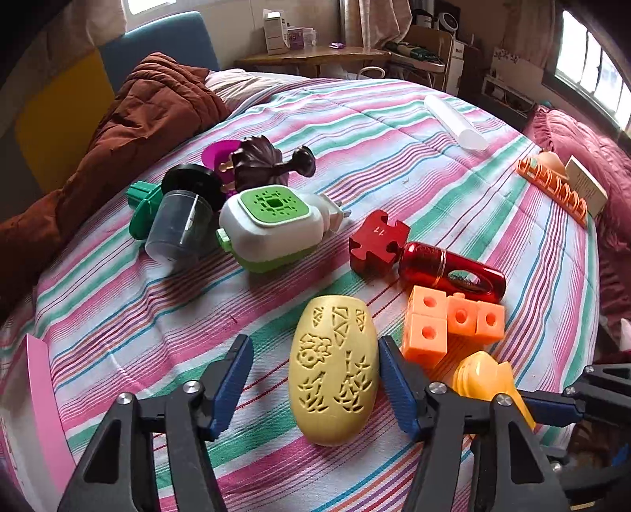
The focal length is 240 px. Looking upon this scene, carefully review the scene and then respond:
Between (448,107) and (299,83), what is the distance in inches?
11.33

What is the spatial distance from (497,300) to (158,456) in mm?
226

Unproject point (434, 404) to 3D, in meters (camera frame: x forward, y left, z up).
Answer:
(0.066, -0.041, -0.043)

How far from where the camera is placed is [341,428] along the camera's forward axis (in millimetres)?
86

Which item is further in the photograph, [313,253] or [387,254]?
[313,253]

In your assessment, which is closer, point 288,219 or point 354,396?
point 354,396

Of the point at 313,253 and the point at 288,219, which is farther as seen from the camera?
the point at 313,253

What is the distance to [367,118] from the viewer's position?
0.916 feet

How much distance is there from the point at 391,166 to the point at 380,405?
21.1 cm

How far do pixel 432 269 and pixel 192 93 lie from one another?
424 millimetres

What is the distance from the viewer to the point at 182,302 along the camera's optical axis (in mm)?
148

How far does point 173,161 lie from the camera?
25.4 centimetres

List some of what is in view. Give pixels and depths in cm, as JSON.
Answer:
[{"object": "striped bed cover", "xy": [394, 129], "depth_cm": 26.0}, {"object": "orange plastic cube blocks", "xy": [454, 327], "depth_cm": 10.9}]

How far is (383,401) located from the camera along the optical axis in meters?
0.110

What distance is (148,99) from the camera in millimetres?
252

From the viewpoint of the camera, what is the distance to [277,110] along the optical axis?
0.295 metres

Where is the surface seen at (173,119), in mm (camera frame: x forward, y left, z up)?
(252, 202, 225)

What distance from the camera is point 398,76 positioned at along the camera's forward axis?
111.5 cm
